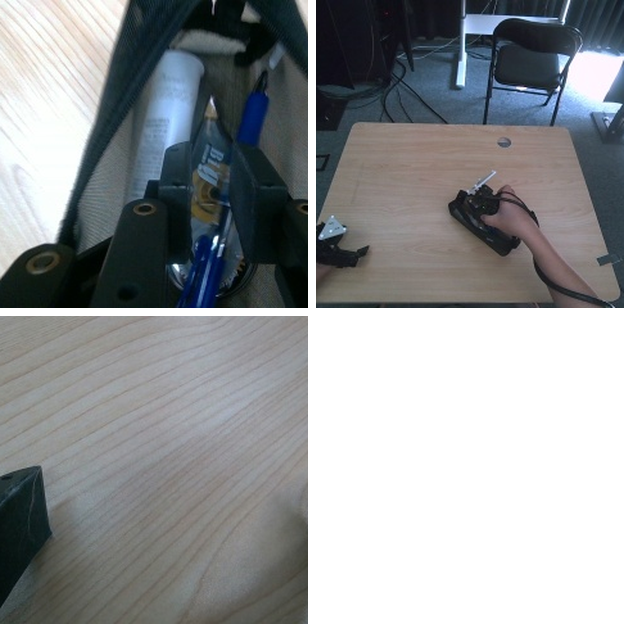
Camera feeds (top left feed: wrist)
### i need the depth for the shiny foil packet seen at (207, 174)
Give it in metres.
0.12 m.

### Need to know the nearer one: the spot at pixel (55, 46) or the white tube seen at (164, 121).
The white tube seen at (164, 121).

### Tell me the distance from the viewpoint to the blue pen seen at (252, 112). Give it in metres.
0.14 m.

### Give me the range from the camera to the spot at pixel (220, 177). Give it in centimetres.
12 cm.

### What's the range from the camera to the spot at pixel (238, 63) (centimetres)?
16 cm.

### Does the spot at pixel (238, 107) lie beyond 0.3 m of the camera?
No.

